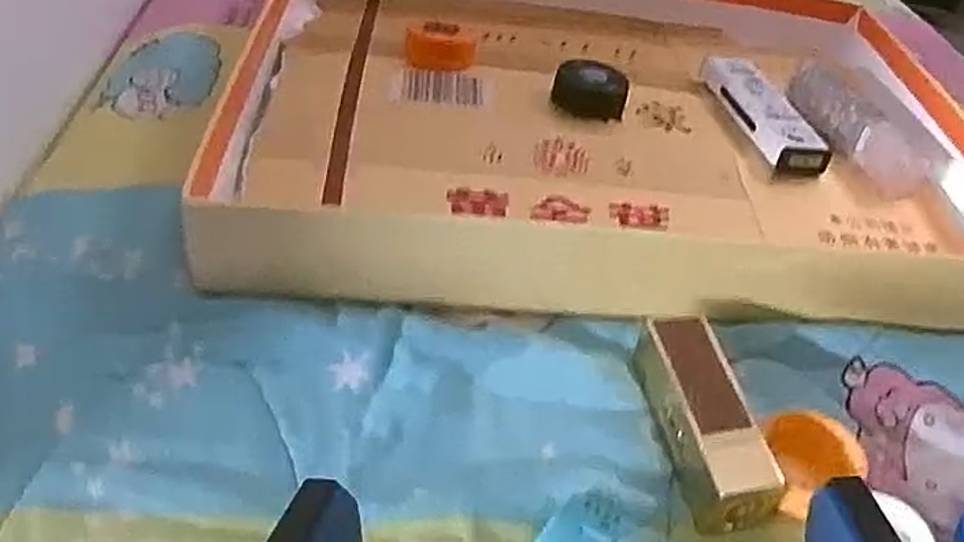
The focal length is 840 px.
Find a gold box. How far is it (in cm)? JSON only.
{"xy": [709, 433], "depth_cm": 20.1}
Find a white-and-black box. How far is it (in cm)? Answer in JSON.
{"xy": [767, 115], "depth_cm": 33.5}
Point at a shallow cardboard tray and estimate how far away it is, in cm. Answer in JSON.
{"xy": [600, 282], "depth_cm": 23.9}
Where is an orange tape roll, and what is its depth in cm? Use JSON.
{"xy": [438, 43], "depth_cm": 32.2}
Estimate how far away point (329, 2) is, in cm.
38.1
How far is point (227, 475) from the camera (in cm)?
18.1
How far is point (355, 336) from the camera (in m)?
0.220
